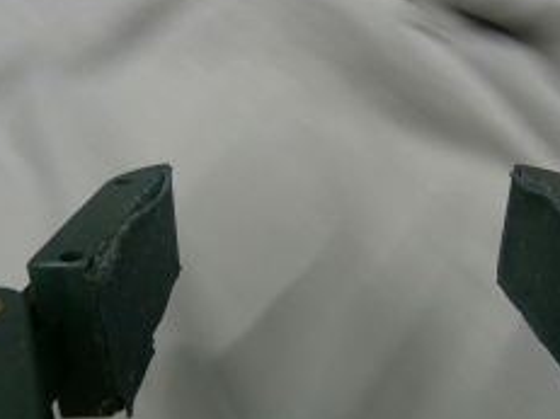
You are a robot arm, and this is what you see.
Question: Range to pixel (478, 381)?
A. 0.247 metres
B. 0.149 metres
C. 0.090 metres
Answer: B

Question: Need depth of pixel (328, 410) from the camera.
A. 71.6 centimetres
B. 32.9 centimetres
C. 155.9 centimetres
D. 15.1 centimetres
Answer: D

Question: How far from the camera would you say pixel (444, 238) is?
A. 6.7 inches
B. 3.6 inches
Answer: A

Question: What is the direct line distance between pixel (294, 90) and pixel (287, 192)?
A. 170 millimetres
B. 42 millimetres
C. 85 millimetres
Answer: B

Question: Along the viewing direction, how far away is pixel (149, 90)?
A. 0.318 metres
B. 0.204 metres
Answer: B

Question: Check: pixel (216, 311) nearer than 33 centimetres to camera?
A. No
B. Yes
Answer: B

